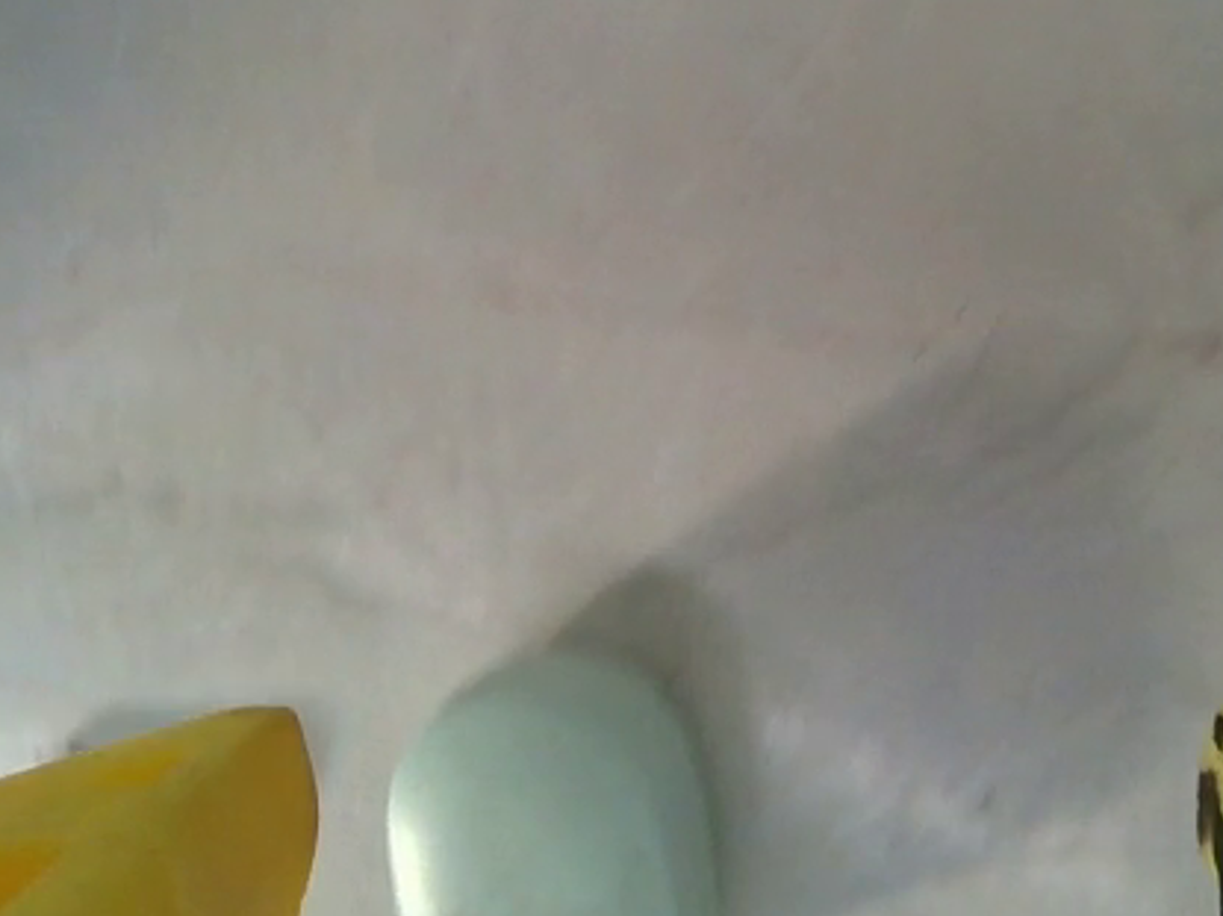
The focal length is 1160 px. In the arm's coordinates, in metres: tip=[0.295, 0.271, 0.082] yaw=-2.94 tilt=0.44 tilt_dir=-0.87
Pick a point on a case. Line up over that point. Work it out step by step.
Case: at (552, 843)
Going straight down, the gripper lands at: (862, 548)
Gap right in the picture: about -0.038 m
Gap up in the picture: about -0.035 m
Picture right, in the arm's axes = (cos(yaw), sin(yaw)) = (cos(-2.94), sin(-2.94)) = (-0.980, -0.200)
Picture up, in the arm's axes = (-sin(yaw), cos(yaw)) = (0.200, -0.980)
Move = gap right * picture right + gap up * picture up = -0.038 * (-0.980, -0.200) + (-0.035) * (0.200, -0.980) = (0.030, 0.042) m
Target = tip + move = (0.295, 0.271) + (0.030, 0.042) = (0.325, 0.313) m
Distance to move = sqrt(0.030^2 + 0.042^2) = 0.052 m
Lined up before the move (within 0.02 m)? 0.052 >= 0.02, so no
